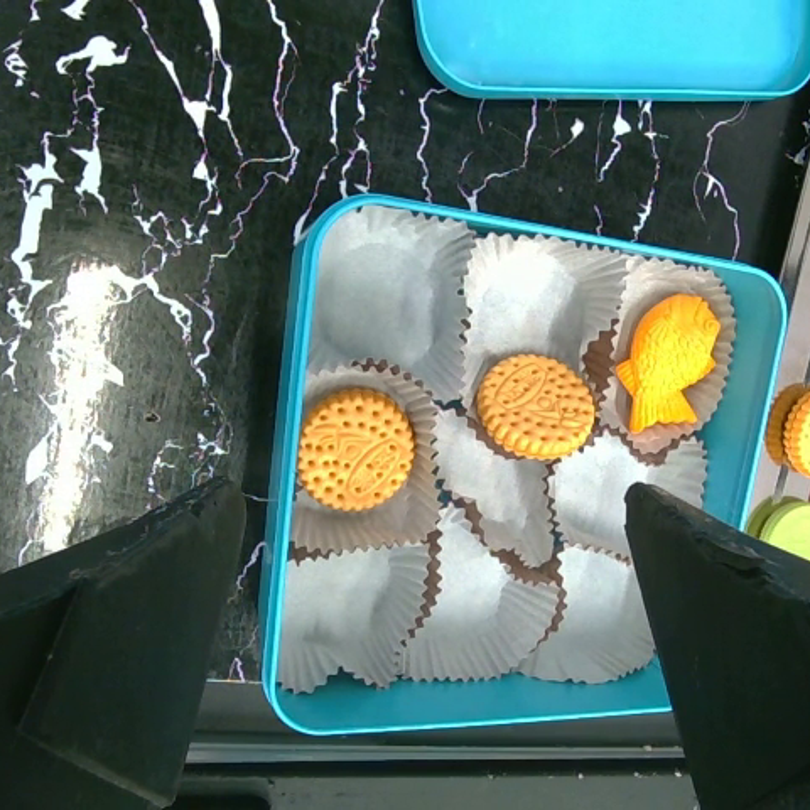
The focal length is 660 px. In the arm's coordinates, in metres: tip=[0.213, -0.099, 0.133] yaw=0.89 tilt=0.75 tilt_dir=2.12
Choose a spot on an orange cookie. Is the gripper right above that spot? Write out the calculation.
Orange cookie: at (355, 451)
Where the gripper would land: (354, 414)
Offset right in the picture ≈ 0.000 m
Offset up in the picture ≈ -0.014 m
Picture right, in the arm's axes = (cos(yaw), sin(yaw)) = (cos(0.89), sin(0.89)) = (0.629, 0.777)
Picture up, in the arm's axes = (-sin(yaw), cos(yaw)) = (-0.777, 0.629)
Move = offset right · picture right + offset up · picture up = 0.000 · (0.629, 0.777) + (-0.014) · (-0.777, 0.629) = (0.011, -0.009) m
New position = tip + move = (0.213, -0.099) + (0.011, -0.009) = (0.224, -0.108) m
Distance to move = √(0.011² + (-0.009)²) = 0.014 m
Lined up (within 0.02 m)? 0.014 < 0.02, so yes
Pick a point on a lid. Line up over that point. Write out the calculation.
Lid: at (502, 49)
Where the gripper would land: (354, 414)
Offset right in the picture ≈ 0.060 m
Offset up in the picture ≈ 0.142 m
Picture right, in the arm's axes = (cos(yaw), sin(yaw)) = (cos(0.89), sin(0.89)) = (0.629, 0.777)
Picture up, in the arm's axes = (-sin(yaw), cos(yaw)) = (-0.777, 0.629)
Move = offset right · picture right + offset up · picture up = 0.060 · (0.629, 0.777) + 0.142 · (-0.777, 0.629) = (-0.073, 0.136) m
New position = tip + move = (0.213, -0.099) + (-0.073, 0.136) = (0.140, 0.037) m
Distance to move = √((-0.073)² + 0.136²) = 0.154 m
Already lined up (within 0.02 m)? 0.154 ≥ 0.02, so no
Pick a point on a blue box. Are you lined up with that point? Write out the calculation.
Blue box: at (345, 707)
Where the gripper would land: (354, 414)
Offset right in the picture ≈ -0.010 m
Offset up in the picture ≈ -0.106 m
Picture right, in the arm's axes = (cos(yaw), sin(yaw)) = (cos(0.89), sin(0.89)) = (0.629, 0.777)
Picture up, in the arm's axes = (-sin(yaw), cos(yaw)) = (-0.777, 0.629)
Move = offset right · picture right + offset up · picture up = -0.010 · (0.629, 0.777) + (-0.106) · (-0.777, 0.629) = (0.076, -0.074) m
New position = tip + move = (0.213, -0.099) + (0.076, -0.074) = (0.289, -0.173) m
Distance to move = √(0.076² + (-0.074)²) = 0.106 m
Lined up (within 0.02 m)? 0.106 ≥ 0.02, so no
